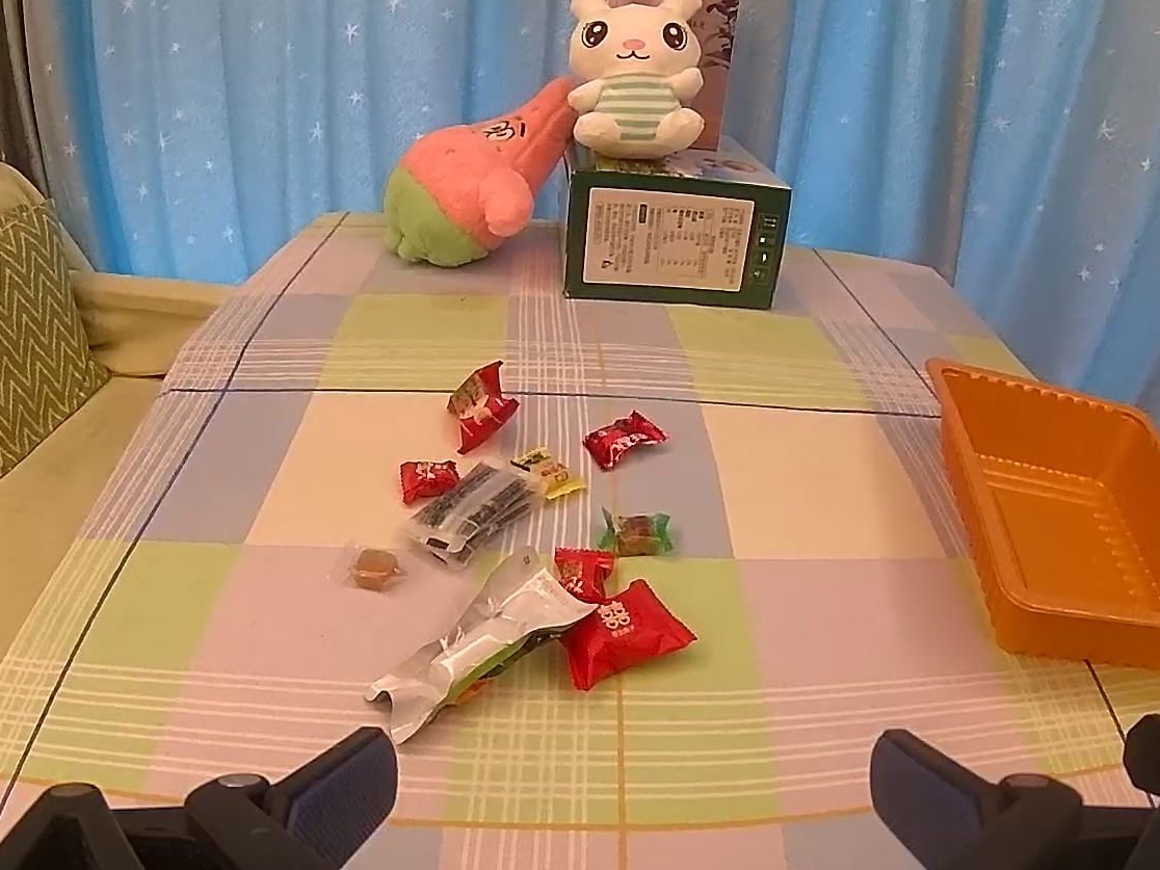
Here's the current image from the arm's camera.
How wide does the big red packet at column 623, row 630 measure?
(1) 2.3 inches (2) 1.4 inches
2
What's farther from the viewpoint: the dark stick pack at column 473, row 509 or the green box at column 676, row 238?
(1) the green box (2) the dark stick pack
1
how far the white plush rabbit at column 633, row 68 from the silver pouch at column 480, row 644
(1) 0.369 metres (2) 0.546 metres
2
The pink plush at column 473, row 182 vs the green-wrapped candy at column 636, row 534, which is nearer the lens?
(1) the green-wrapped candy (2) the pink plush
1
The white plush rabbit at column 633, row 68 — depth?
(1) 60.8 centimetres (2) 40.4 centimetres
1
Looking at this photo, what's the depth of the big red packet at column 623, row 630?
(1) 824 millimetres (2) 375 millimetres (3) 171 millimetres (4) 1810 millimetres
2
